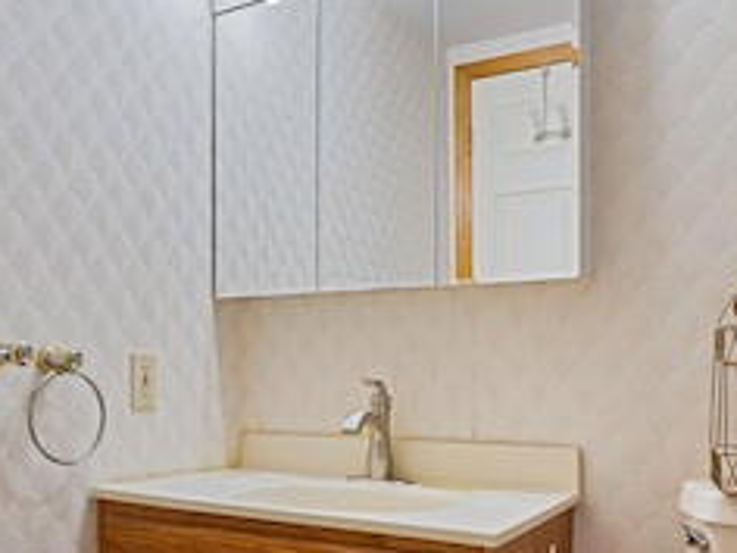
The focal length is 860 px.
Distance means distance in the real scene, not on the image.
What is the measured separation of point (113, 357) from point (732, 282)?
3.77ft

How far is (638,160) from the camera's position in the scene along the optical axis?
5.36 feet

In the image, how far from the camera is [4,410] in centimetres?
143

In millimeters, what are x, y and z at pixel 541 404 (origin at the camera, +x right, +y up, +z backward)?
(331, -255, -1674)

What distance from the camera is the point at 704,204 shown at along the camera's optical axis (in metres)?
1.57

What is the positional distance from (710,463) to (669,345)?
0.73 ft

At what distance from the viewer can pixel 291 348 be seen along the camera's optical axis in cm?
196

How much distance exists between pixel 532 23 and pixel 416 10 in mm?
249

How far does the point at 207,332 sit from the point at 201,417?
192mm

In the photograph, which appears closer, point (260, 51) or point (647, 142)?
point (647, 142)

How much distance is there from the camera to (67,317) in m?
1.57

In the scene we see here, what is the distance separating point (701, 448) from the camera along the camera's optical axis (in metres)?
1.53

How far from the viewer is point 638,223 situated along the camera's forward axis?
1.62 meters

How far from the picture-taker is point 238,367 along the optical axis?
79.7 inches

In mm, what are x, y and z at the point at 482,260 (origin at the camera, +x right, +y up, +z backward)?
(215, 23, -1689)

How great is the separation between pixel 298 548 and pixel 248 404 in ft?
2.28

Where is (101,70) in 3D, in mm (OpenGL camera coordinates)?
(-520, 390, -1681)

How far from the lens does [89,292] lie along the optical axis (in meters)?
1.62

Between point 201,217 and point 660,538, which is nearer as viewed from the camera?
point 660,538

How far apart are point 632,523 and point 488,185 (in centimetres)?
68
